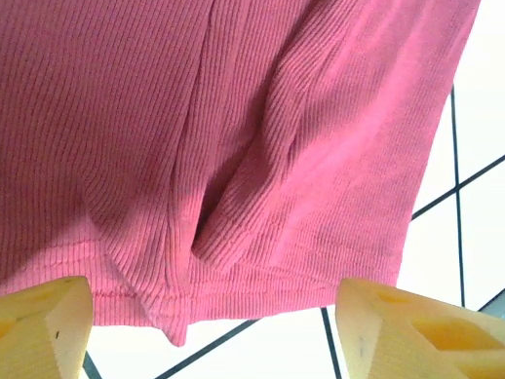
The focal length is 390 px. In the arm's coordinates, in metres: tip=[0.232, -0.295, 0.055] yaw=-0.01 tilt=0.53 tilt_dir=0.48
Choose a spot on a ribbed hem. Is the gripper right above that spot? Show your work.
Ribbed hem: pixel (190, 290)
Going straight down, the gripper lands at: (164, 243)
Error right in the picture ≈ 0.010 m
Error up in the picture ≈ -0.022 m
Picture right, in the arm's axes = (cos(yaw), sin(yaw)) = (cos(-0.01), sin(-0.01)) = (1.000, -0.010)
Picture up, in the arm's axes = (-sin(yaw), cos(yaw)) = (0.010, 1.000)
Move = error right × picture right + error up × picture up = 0.010 × (1.000, -0.010) + (-0.022) × (0.010, 1.000) = (0.010, -0.022) m
Goal = tip + move = (0.232, -0.295) + (0.010, -0.022) = (0.242, -0.317) m
Length of the move = √(0.010² + (-0.022)²) = 0.024 m
Lined up (within 0.02 m)? 0.024 ≥ 0.02, so no
